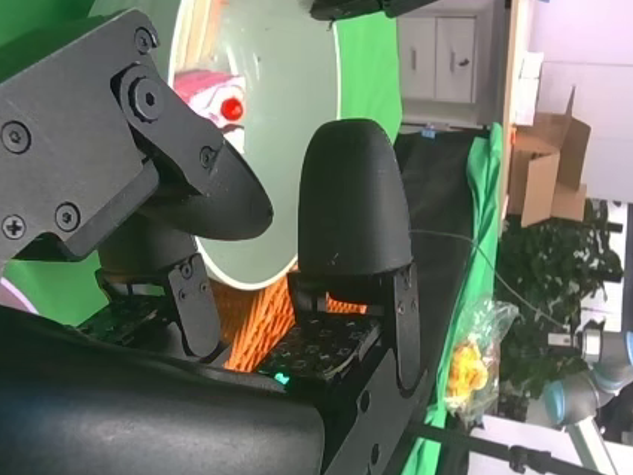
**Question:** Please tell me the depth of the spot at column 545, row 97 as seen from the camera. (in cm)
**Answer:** 260

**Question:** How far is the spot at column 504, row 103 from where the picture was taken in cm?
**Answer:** 221

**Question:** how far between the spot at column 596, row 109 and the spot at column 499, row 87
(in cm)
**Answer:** 54

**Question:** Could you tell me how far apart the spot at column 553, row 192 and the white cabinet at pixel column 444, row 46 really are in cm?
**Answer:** 84

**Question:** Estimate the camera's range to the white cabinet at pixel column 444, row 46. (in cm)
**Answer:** 235

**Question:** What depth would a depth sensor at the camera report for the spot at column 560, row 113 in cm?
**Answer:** 260

